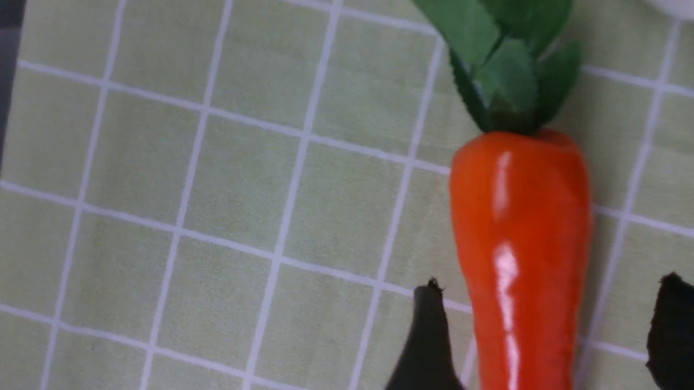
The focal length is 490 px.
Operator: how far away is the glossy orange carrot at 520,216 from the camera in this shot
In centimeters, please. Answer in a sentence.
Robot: In camera coordinates, the glossy orange carrot at 520,216 has a depth of 16.6 cm.
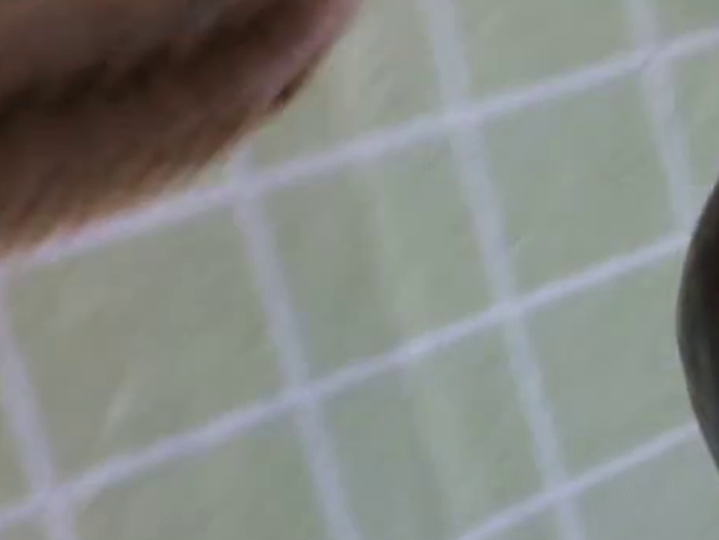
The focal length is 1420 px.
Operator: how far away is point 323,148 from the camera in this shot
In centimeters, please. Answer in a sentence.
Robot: In camera coordinates, point 323,148 has a depth of 30.3 cm.
